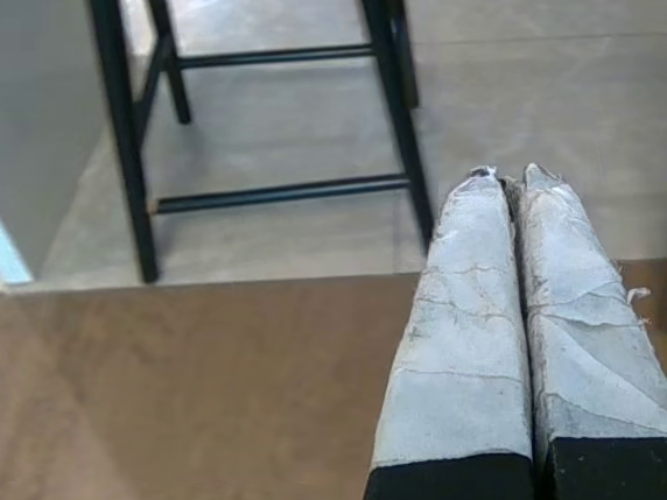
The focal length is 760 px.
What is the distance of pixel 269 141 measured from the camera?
1287 millimetres

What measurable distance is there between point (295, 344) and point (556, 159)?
0.53m

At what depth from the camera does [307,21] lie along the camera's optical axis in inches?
61.70

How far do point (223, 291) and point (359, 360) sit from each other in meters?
0.23

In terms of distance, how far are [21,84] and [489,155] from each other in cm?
69.7

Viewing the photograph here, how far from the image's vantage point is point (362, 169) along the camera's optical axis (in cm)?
121.6

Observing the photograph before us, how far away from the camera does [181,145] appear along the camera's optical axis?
130.5 cm

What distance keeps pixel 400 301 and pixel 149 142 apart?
0.55 metres

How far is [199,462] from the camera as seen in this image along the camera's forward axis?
0.89 meters

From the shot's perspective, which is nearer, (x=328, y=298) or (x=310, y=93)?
(x=328, y=298)

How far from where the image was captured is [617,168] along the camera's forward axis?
1.15 meters

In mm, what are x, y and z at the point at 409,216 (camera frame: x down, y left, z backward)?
(-52, -116, -1131)

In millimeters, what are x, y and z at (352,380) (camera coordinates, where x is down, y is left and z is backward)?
(160, -26, -940)

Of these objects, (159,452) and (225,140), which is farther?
(225,140)

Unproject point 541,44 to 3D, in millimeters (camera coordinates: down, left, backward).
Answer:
(-400, -404, -1420)

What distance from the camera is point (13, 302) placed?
1.10 metres

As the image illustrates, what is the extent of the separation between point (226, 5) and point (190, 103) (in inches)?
14.30

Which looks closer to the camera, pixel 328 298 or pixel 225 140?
pixel 328 298

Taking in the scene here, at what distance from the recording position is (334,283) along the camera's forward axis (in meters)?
1.05

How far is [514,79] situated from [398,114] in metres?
0.51

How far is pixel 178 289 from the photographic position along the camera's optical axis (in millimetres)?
1076
